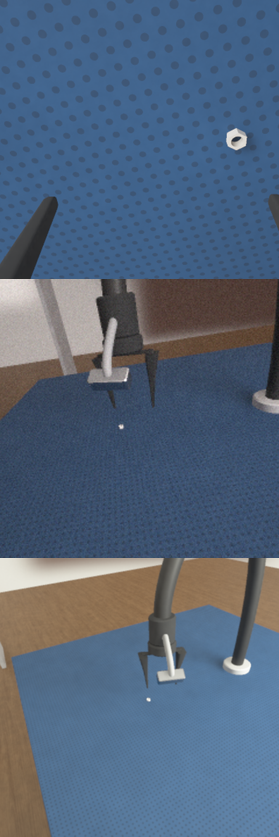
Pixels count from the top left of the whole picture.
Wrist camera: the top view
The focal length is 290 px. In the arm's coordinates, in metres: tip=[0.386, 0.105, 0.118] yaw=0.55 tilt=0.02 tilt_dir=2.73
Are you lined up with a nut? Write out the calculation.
Nut: at (238, 143)
Where the gripper would land: (164, 127)
Gap right in the image ≈ 0.041 m
Gap up in the image ≈ -0.009 m
Image right, in the arm's axes = (cos(yaw), sin(yaw)) = (cos(0.55), sin(0.55)) = (0.853, 0.523)
Image up, in the arm's axes = (-sin(yaw), cos(yaw)) = (-0.523, 0.853)
Move = gap right * image right + gap up * image up = 0.041 * (0.853, 0.523) + (-0.009) * (-0.523, 0.853) = (0.040, 0.014) m
Goal = tip + move = (0.386, 0.105) + (0.040, 0.014) = (0.426, 0.119) m
Length of the move = sqrt(0.040^2 + 0.014^2) = 0.042 m
Lined up (within 0.02 m)? 0.042 >= 0.02, so no
